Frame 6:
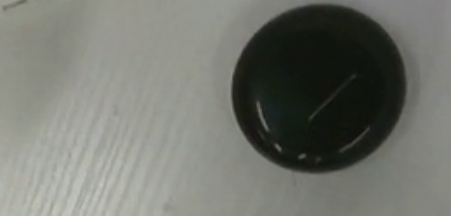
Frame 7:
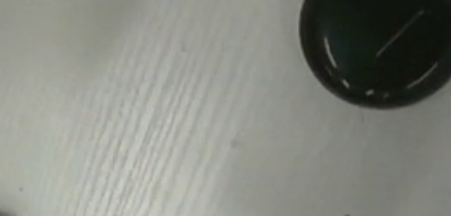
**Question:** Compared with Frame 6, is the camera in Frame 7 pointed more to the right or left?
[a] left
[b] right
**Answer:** a

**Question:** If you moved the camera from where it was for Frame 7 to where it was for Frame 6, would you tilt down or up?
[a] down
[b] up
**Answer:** b

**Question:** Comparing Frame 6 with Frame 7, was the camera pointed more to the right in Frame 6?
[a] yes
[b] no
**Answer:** a

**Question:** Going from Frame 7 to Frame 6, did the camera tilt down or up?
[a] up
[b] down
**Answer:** a

